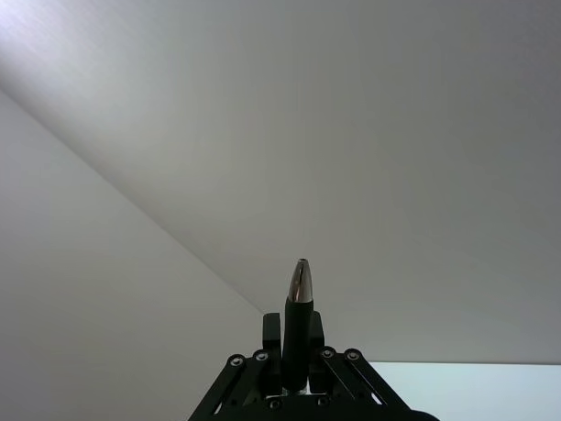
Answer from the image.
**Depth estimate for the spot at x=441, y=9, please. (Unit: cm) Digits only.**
21.1

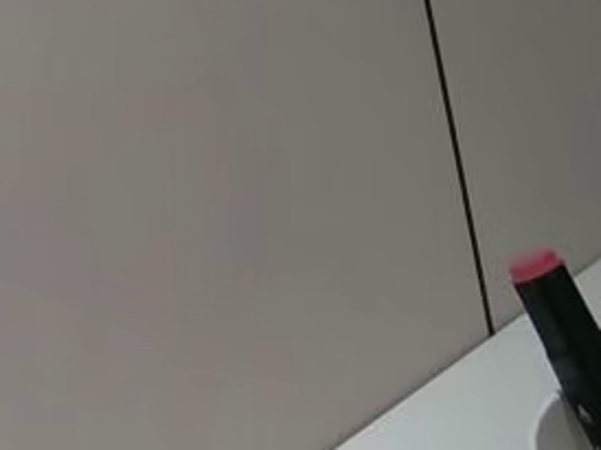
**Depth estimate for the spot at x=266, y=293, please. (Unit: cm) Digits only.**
41.9

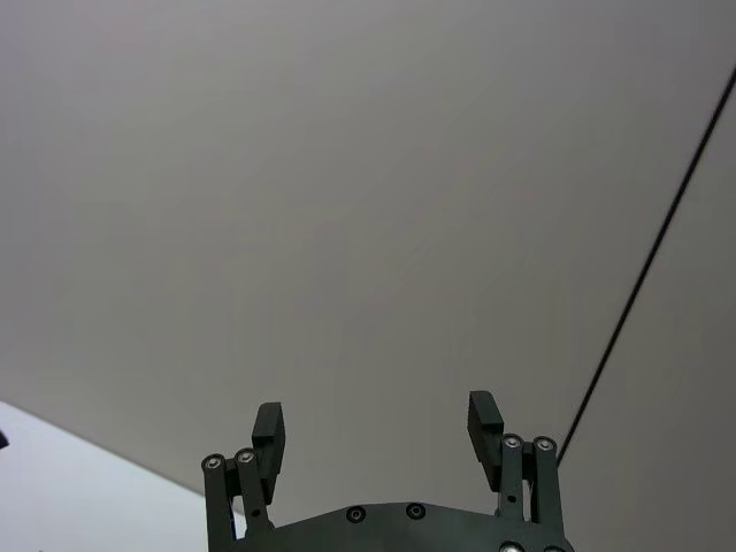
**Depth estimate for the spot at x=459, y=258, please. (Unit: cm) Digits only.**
34.4

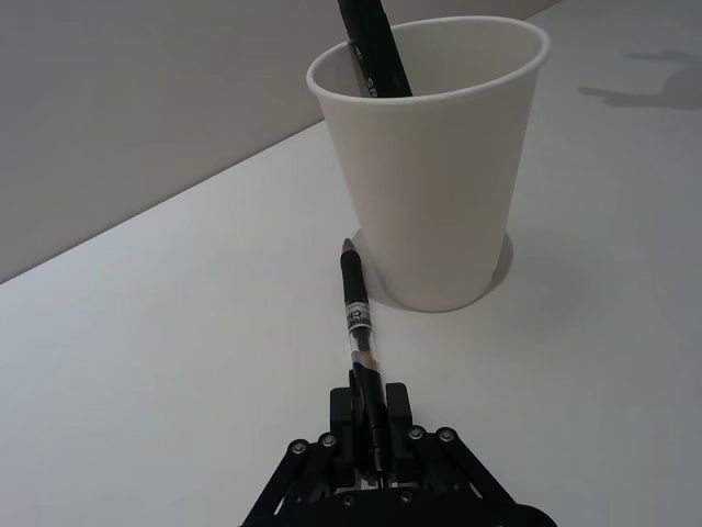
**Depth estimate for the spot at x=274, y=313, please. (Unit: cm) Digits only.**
23.4

